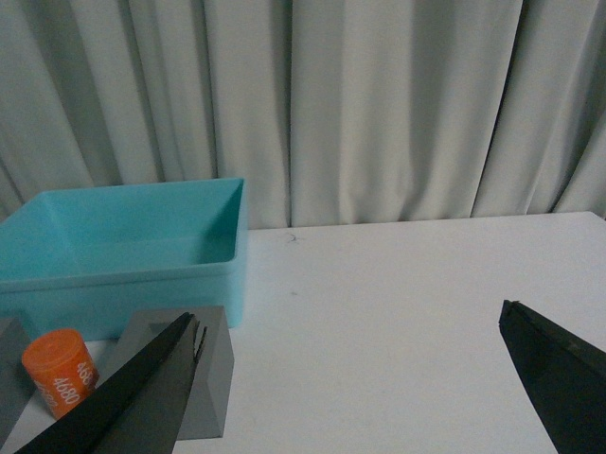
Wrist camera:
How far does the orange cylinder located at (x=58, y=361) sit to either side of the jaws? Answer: 22.2cm to the left
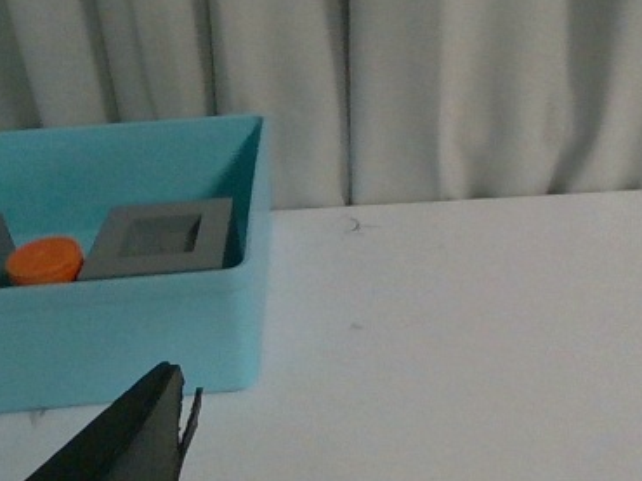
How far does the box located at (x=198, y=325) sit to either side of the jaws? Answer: 11.9cm to the left
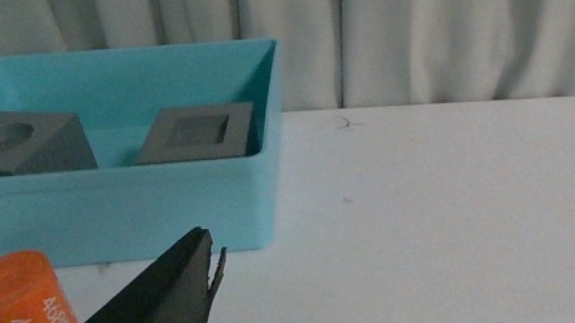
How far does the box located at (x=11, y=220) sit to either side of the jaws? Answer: 28.6cm to the left
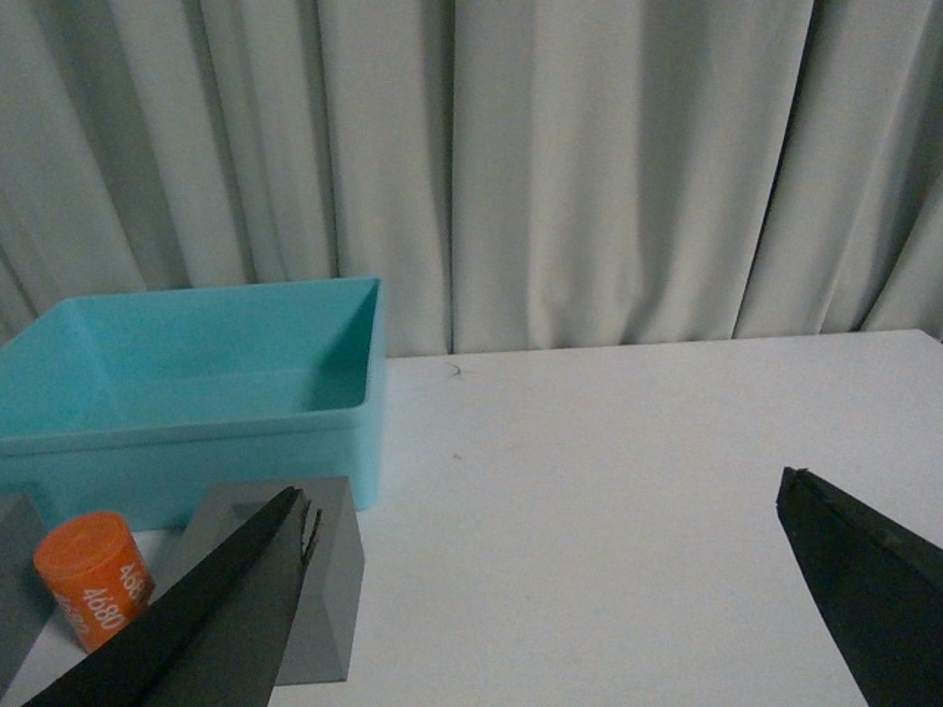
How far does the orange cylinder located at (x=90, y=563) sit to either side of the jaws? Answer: 22.2cm to the left
